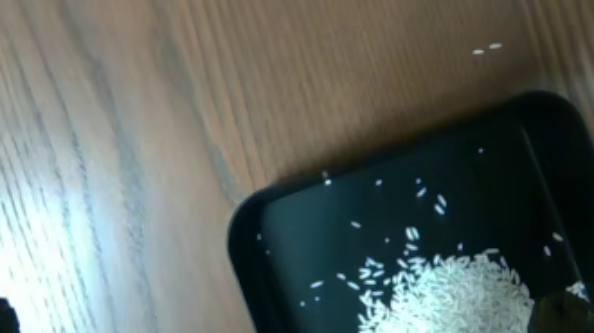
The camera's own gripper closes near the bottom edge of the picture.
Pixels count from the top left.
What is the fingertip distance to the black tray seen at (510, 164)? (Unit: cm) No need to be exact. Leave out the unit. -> 26
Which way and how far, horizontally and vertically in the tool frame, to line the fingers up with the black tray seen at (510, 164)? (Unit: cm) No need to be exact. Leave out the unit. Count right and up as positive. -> [13, -9]
